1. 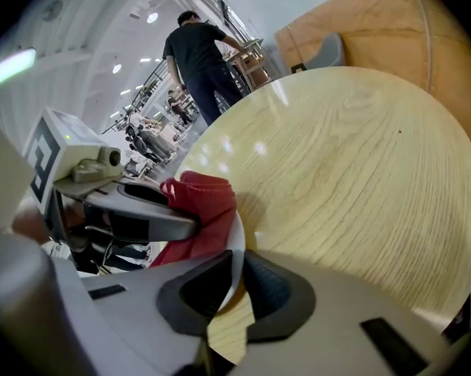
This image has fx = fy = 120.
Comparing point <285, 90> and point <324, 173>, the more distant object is point <285, 90>.
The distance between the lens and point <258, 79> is 1.966 metres.
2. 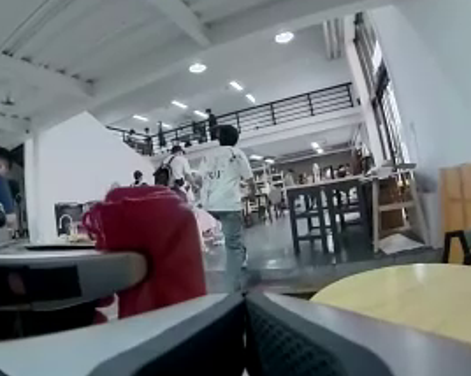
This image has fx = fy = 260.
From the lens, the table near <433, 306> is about 0.536 metres away.
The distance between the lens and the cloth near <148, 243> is 0.181 metres.
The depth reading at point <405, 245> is 2.325 metres.
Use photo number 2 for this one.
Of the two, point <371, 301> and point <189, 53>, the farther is point <189, 53>.
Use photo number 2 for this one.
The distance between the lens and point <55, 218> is 3.792 metres.
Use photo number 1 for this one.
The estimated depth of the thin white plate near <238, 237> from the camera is 0.119 metres.
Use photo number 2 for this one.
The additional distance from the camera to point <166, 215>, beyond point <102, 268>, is 0.030 metres.
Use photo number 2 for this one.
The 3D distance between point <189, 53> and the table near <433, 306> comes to 2.959 metres.
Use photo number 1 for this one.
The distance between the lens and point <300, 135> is 0.141 metres.
